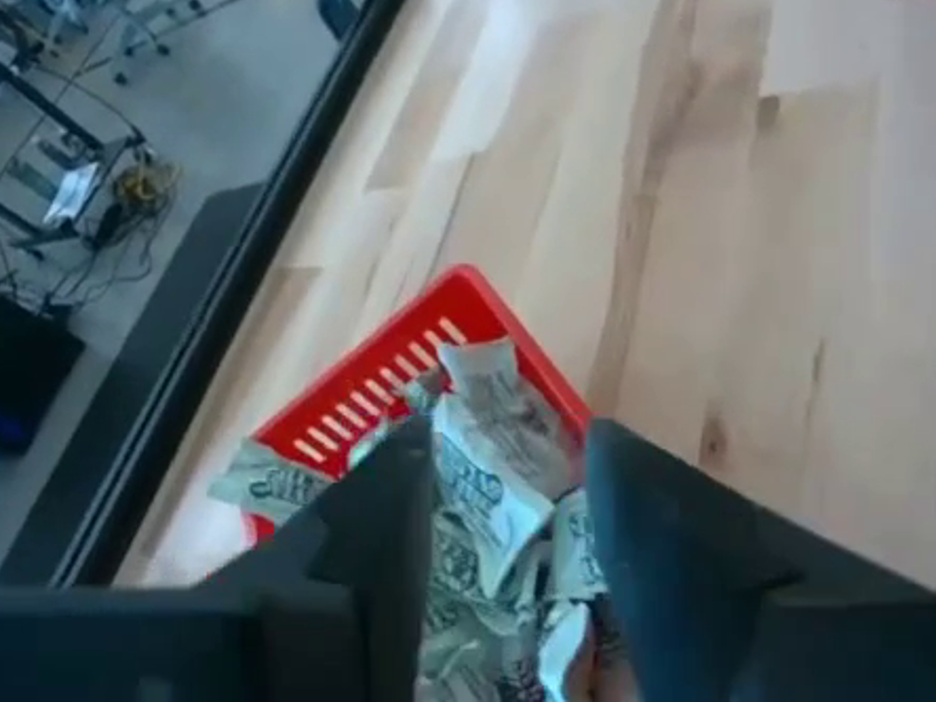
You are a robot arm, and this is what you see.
In this image, is the red basket at (x=458, y=313) less than 23 cm from the tips of the fingers?
(a) Yes (b) No
-> a
